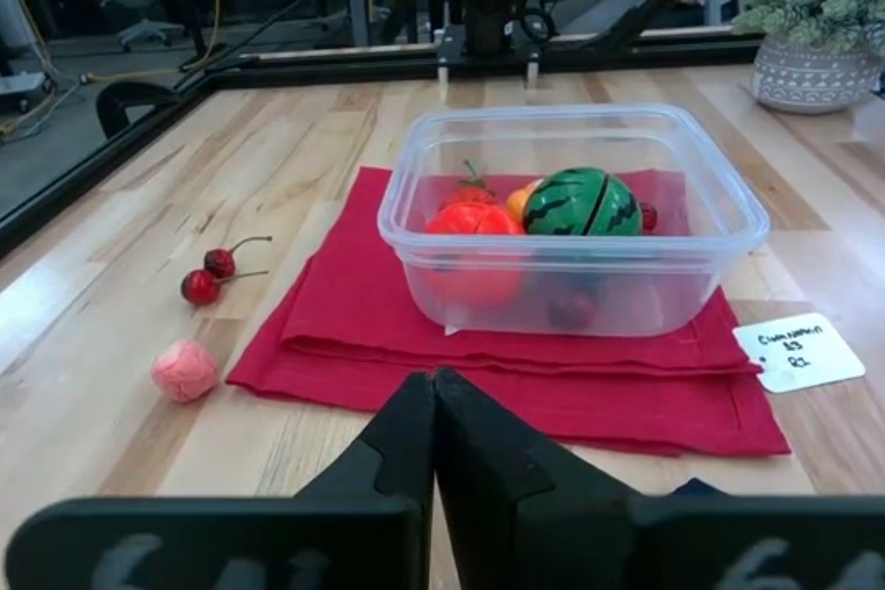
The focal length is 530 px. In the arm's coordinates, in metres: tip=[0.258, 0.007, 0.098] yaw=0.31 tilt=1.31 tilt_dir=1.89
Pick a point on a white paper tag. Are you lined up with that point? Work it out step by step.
White paper tag: at (798, 351)
Going straight down, the gripper lands: below the picture
Gap right in the picture: about 0.184 m
Gap up in the picture: about 0.113 m
Picture right, in the arm's axes = (cos(yaw), sin(yaw)) = (cos(0.31), sin(0.31)) = (0.952, 0.305)
Picture up, in the arm's axes = (-sin(yaw), cos(yaw)) = (-0.305, 0.952)
Move = gap right * picture right + gap up * picture up = 0.184 * (0.952, 0.305) + 0.113 * (-0.305, 0.952) = (0.141, 0.164) m
Goal = tip + move = (0.258, 0.007) + (0.141, 0.164) = (0.399, 0.171) m
Distance to move = sqrt(0.141^2 + 0.164^2) = 0.216 m
Lined up (within 0.02 m)? 0.216 >= 0.02, so no
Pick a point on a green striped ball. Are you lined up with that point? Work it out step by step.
Green striped ball: at (582, 204)
Going straight down, the gripper lands: below the picture
Gap right in the picture: about 0.091 m
Gap up in the picture: about 0.169 m
Picture right, in the arm's axes = (cos(yaw), sin(yaw)) = (cos(0.31), sin(0.31)) = (0.952, 0.305)
Picture up, in the arm's axes = (-sin(yaw), cos(yaw)) = (-0.305, 0.952)
Move = gap right * picture right + gap up * picture up = 0.091 * (0.952, 0.305) + 0.169 * (-0.305, 0.952) = (0.035, 0.189) m
Goal = tip + move = (0.258, 0.007) + (0.035, 0.189) = (0.293, 0.196) m
Distance to move = sqrt(0.035^2 + 0.189^2) = 0.192 m
Lined up (within 0.02 m)? 0.192 >= 0.02, so no
